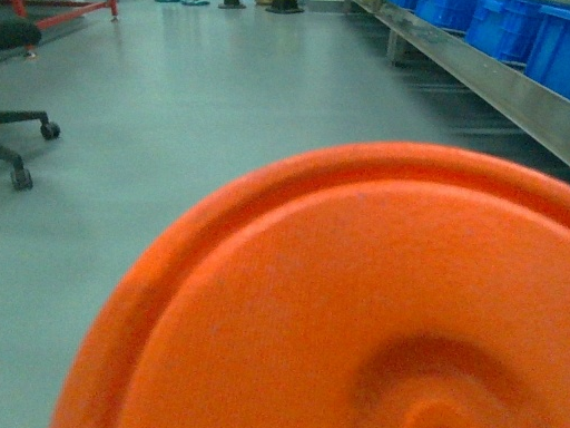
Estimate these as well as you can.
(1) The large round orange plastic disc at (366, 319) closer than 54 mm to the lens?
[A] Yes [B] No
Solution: B
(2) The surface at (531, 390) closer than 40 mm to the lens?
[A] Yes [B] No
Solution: B
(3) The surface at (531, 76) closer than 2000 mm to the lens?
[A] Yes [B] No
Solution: A
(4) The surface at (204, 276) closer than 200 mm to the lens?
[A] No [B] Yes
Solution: B
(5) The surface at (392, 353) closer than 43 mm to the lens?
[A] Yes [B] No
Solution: B
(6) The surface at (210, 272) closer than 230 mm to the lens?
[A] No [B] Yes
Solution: B
